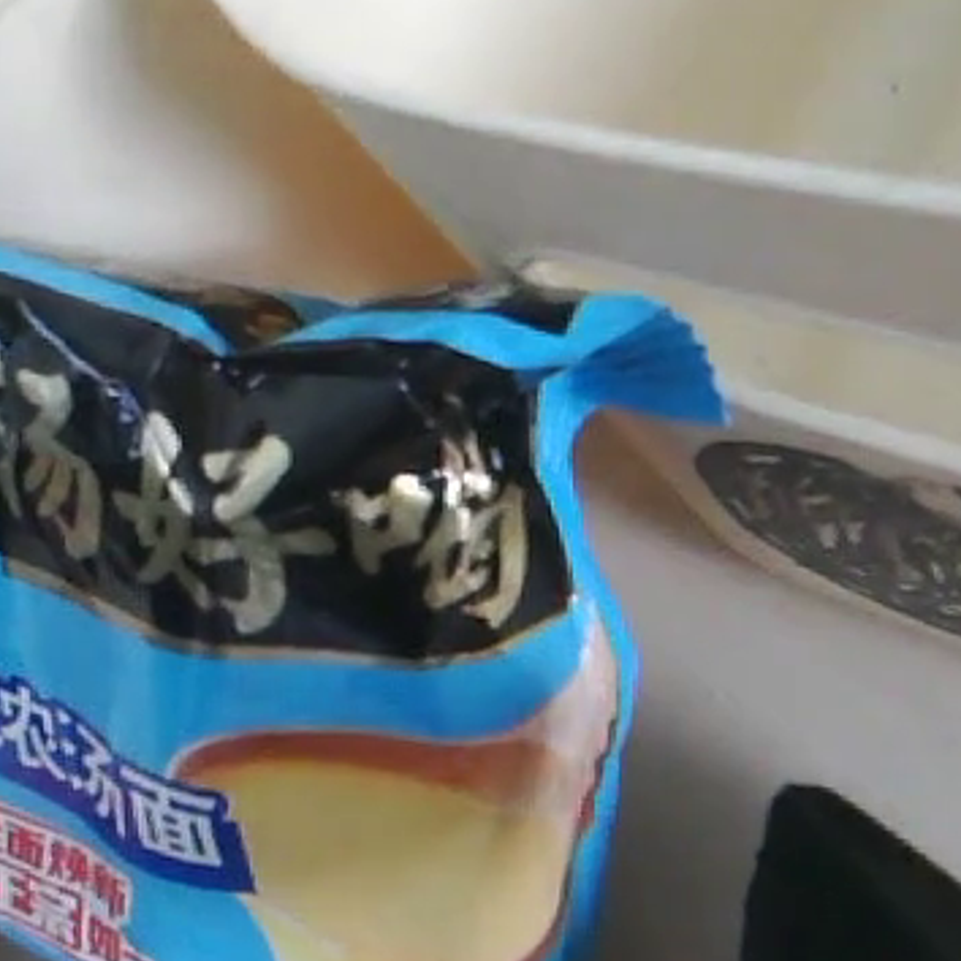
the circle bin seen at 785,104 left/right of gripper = right
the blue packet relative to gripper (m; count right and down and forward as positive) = [-0.02, -0.01, 0.03]
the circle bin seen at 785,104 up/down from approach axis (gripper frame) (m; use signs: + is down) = -0.06
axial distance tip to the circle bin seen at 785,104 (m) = 0.17
